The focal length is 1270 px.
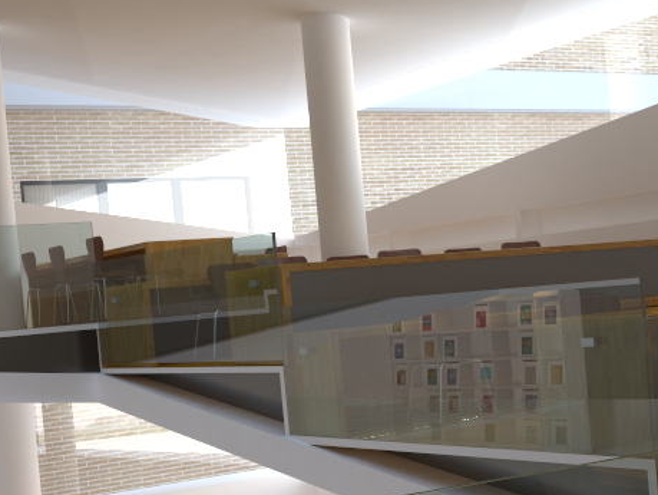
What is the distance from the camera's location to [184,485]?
14987 millimetres

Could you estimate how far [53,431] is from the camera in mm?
14273

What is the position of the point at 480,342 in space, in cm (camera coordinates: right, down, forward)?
(74, 46, 613)

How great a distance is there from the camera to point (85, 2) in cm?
1122

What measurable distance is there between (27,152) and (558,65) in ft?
20.2

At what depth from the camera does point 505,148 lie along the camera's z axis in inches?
481

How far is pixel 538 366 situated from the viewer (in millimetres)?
5809

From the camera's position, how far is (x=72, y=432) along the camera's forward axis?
1438 cm

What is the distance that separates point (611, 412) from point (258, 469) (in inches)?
411

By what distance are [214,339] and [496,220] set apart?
4.97 meters

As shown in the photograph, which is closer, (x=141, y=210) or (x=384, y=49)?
(x=384, y=49)

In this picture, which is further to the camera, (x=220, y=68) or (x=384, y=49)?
(x=220, y=68)

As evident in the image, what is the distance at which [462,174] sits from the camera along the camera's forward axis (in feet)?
42.1

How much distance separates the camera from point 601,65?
11.0 m

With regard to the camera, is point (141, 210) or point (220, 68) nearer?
point (220, 68)

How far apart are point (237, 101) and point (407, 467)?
8.78 metres

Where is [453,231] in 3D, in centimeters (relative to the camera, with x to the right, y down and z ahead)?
(130, -16, 1317)

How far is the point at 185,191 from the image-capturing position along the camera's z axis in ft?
50.2

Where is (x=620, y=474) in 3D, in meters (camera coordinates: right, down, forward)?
(0.90, 0.70, 3.84)

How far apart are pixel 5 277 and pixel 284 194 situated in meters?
6.87

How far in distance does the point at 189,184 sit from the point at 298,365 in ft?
26.7

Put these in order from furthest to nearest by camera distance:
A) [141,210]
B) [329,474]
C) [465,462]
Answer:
1. [141,210]
2. [329,474]
3. [465,462]

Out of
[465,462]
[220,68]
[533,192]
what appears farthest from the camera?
[220,68]
